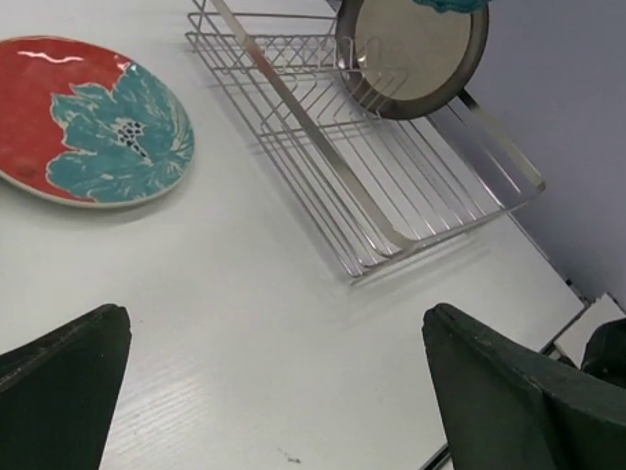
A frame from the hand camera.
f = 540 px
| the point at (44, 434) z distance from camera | 9.8 cm |
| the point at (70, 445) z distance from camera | 10.9 cm |
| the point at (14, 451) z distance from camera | 8.8 cm |
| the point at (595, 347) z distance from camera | 52.4 cm |
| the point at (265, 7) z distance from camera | 81.9 cm |
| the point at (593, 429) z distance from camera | 6.6 cm |
